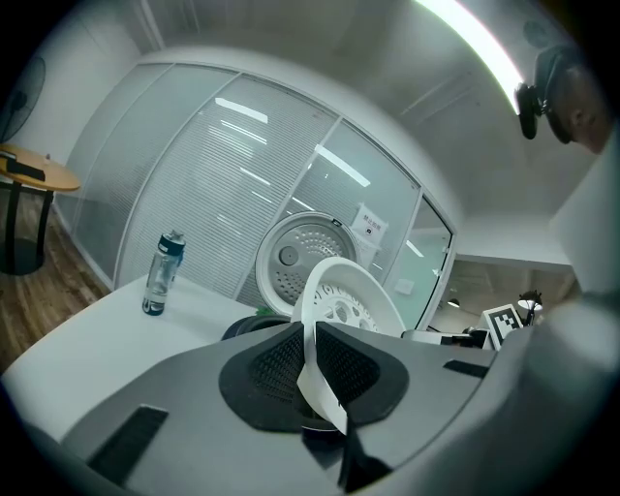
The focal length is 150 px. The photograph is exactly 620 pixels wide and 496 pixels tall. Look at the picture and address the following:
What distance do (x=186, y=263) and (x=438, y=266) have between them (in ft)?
8.569

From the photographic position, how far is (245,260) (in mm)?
952

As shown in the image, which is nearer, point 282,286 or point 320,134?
point 282,286

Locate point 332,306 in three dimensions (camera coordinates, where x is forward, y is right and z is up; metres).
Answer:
(0.156, 0.029, -0.064)

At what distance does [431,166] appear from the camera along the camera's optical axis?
130.2cm

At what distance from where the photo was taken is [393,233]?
3.984ft

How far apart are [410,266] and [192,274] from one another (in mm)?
1989

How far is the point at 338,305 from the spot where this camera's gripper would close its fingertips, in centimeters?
6.0

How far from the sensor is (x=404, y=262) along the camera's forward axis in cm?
136.5

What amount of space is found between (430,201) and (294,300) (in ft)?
6.027

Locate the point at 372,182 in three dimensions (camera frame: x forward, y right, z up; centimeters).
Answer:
(114.1, 56.4, 57.8)

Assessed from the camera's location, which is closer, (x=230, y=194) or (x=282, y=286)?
(x=282, y=286)

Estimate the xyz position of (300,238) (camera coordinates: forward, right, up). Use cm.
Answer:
(33.5, -1.5, 2.4)

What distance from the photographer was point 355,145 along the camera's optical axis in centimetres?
109.1

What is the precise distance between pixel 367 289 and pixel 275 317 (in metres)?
0.195

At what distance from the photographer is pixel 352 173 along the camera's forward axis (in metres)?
1.095

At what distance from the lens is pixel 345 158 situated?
1075 millimetres

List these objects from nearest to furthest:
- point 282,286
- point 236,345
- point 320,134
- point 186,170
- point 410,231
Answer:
1. point 236,345
2. point 282,286
3. point 186,170
4. point 320,134
5. point 410,231

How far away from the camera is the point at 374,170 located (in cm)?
114.1

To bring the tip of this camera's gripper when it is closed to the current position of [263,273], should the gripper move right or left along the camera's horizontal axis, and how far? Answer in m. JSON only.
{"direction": "left", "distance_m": 0.102}

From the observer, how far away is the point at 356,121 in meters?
1.067

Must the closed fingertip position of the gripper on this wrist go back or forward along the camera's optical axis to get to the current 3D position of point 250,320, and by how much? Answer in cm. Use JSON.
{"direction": "forward", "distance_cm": 12.9}

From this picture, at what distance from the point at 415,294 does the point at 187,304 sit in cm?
202.3

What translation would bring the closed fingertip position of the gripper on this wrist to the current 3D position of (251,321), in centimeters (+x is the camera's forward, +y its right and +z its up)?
(12.6, -10.7, -7.4)

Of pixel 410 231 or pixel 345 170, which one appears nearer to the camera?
pixel 345 170

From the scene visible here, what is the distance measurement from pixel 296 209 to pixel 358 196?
0.526 meters

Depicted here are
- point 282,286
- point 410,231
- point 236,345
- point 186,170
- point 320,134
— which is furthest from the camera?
point 410,231
